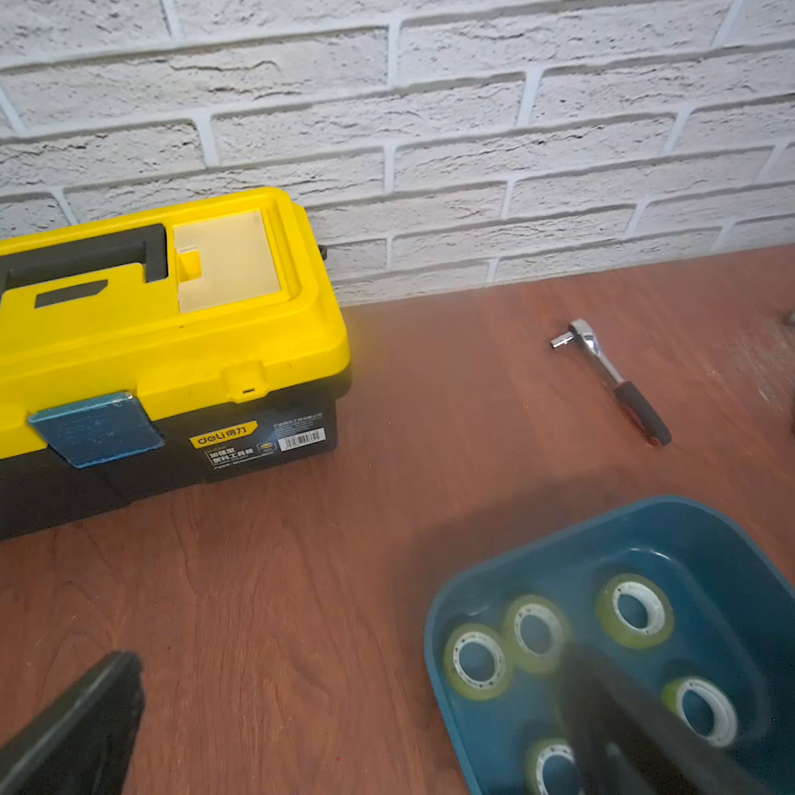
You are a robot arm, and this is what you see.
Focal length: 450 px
(1) Determine the left-right offset of the yellow-lidded black toolbox at pixel (x=26, y=382) from the fingertips.
(A) right by 205 millimeters
(B) left by 205 millimeters
Solution: B
(2) How much does the wrist need to advance for the fingertips to be even with the yellow-lidded black toolbox at pixel (x=26, y=382)?
(A) 93 millimeters
(B) 193 millimeters
Solution: B
